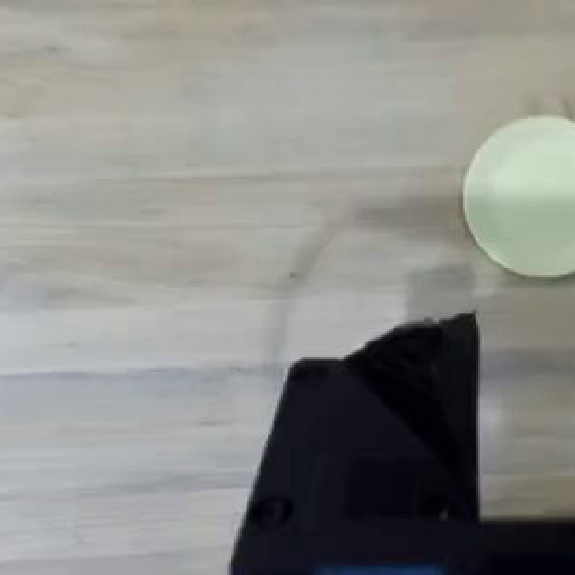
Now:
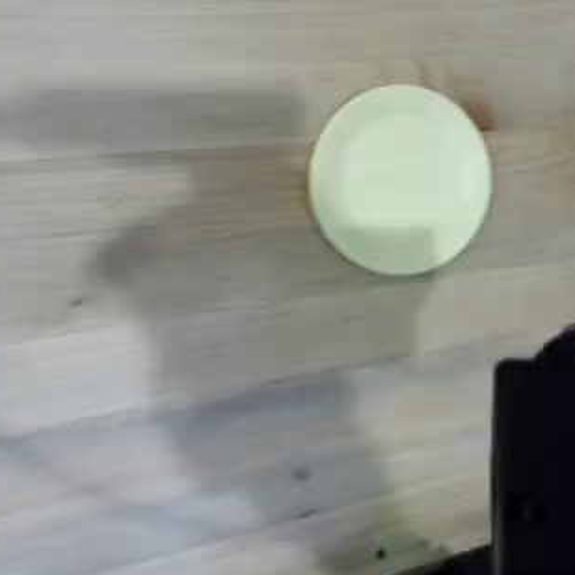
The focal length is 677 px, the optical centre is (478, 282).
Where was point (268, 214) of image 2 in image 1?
[432, 220]
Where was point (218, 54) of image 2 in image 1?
[404, 97]
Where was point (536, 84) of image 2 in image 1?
out of view
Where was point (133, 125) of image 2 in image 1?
[340, 149]
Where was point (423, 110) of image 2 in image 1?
[565, 137]
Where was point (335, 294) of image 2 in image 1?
[481, 291]
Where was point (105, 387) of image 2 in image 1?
[303, 343]
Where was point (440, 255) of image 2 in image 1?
[573, 263]
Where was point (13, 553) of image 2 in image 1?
[231, 458]
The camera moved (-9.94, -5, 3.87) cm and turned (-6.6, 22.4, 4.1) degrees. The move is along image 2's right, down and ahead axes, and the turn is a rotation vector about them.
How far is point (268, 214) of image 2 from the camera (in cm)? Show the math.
Same point in image 1: (432, 220)
Lens distortion: small
With the camera's turn undone = (432, 220) rotated by (6.6, -22.4, -4.1) degrees = (132, 142)
Parallax in x = 132 - 268 = -136 px
Pixels from centre = 132 - 478 = -346 px
Depth = (focal length * move right - pixels from centre * move ahead) / parallax = (677 * (-9.94) - (-346) * 3.87) / (-136) = (-6729.38 - (-1339.02)) / (-136) = -5390.36 / (-136) = 39.6 cm
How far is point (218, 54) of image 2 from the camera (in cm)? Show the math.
Same point in image 1: (404, 97)
Lens distortion: small
With the camera's turn undone = (404, 97) rotated by (6.6, -22.4, -4.1) degrees = (78, -6)
Parallax in x = 78 - 218 = -140 px
Pixels from centre = 78 - 478 = -400 px
Depth = (focal length * move right - pixels from centre * move ahead) / parallax = (677 * (-9.94) - (-400) * 3.87) / (-140) = (-6729.38 - (-1548)) / (-140) = -5181.38 / (-140) = 37.0 cm
